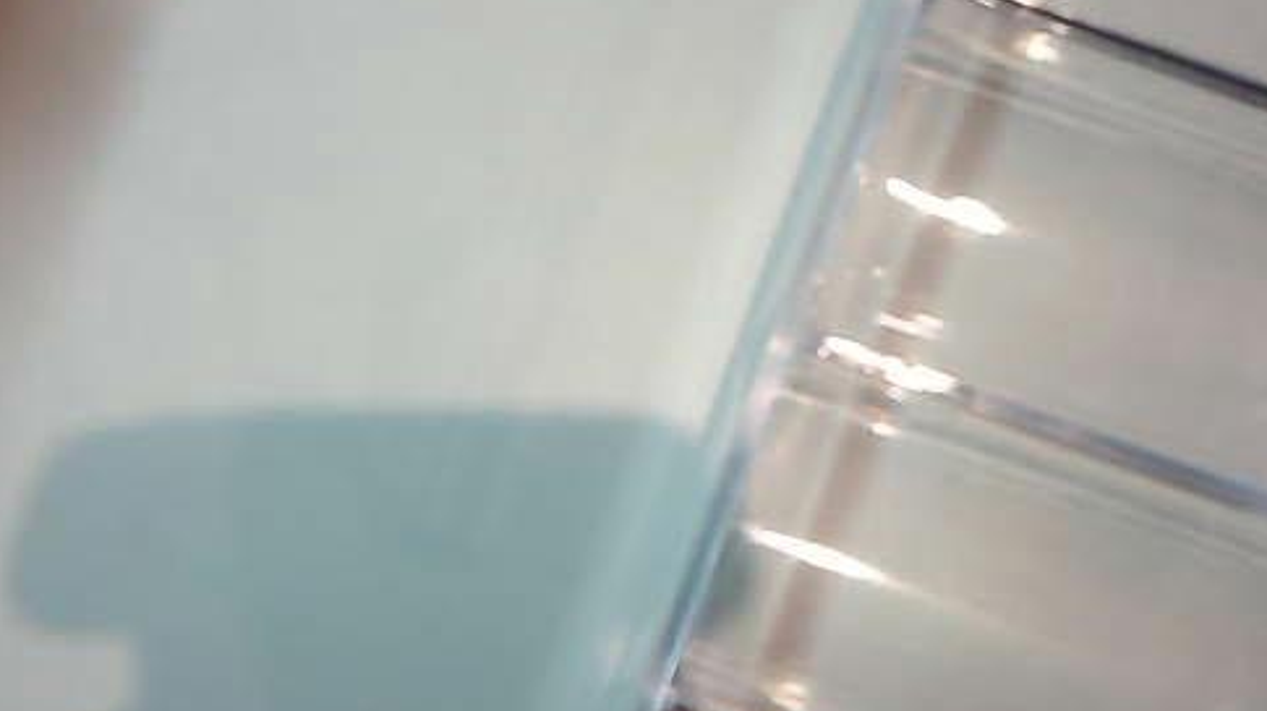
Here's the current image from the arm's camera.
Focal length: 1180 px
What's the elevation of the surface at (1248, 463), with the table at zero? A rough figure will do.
0 cm.
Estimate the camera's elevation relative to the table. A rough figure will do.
14 cm.
